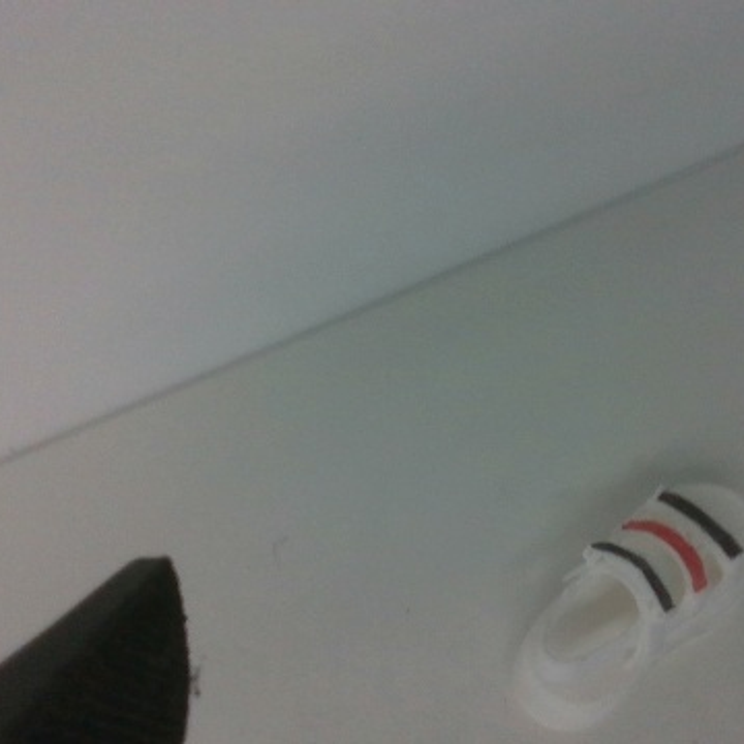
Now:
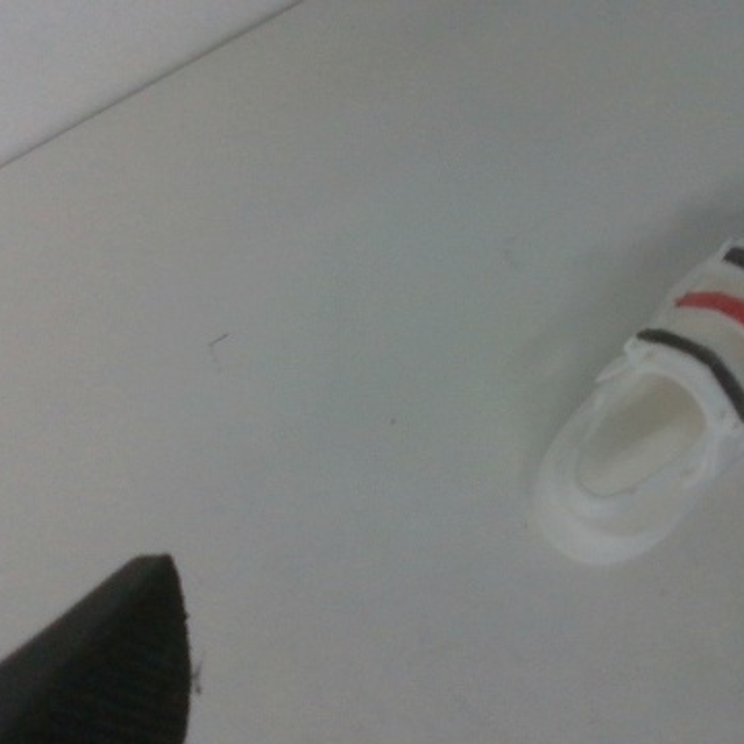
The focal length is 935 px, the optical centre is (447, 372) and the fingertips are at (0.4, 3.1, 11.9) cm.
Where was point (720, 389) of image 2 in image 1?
[649, 586]
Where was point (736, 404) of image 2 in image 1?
[661, 598]
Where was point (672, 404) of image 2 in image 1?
[618, 603]
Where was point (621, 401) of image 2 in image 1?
[581, 599]
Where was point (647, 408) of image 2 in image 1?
[601, 607]
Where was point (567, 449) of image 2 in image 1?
[540, 634]
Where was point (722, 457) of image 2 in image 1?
[653, 642]
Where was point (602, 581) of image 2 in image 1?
out of view
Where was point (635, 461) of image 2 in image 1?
[590, 643]
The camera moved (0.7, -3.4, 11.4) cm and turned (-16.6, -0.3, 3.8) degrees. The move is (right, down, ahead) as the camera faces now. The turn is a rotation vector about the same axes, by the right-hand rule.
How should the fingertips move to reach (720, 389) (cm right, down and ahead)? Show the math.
Match in image 1: (649, 586)
Lens distortion: small
Without the rotation = (649, 586) rotated by (16.6, 0.3, -3.8) degrees = (654, 298)
Disparity in y = 298 - 389 = -91 px
Pixels from centre = 298 - 372 = -74 px
Depth = (focal length * move down - pixels from centre * move ahead) / disparity = (935 * (-3.4) - (-74) * 11.4) / (-91) = (-3179 - (-843.6)) / (-91) = -2335.4 / (-91) = 25.7 cm
Right of the camera = (x - centre x) * depth / focal length = (720 - 447) * 25.7 / 935 = 7.5 cm
Down from the camera = (y - centre y) * depth / focal length = (389 - 372) * 25.7 / 935 = 0.5 cm
Offset = (right, down, depth) - fingertips = (7.5, 0.5, 25.7) - (0.4, 3.1, 11.9) = (7.1, -2.6, 13.8) cm
Between the fingers? no
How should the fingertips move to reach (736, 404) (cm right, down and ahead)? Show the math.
Match in image 1: (661, 598)
Lens distortion: small
Without the rotation = (661, 598) rotated by (16.6, 0.3, -3.8) degrees = (666, 309)
Disparity in y = 309 - 404 = -95 px
Pixels from centre = 309 - 372 = -63 px
Depth = (focal length * move down - pixels from centre * move ahead) / disparity = (935 * (-3.4) - (-63) * 11.4) / (-95) = (-3179 - (-718.2)) / (-95) = -2460.8 / (-95) = 25.9 cm
Right of the camera = (x - centre x) * depth / focal length = (736 - 447) * 25.9 / 935 = 8.0 cm
Down from the camera = (y - centre y) * depth / focal length = (404 - 372) * 25.9 / 935 = 0.9 cm
Offset = (right, down, depth) - fingertips = (8.0, 0.9, 25.9) - (0.4, 3.1, 11.9) = (7.6, -2.2, 14.0) cm
Between the fingers? no
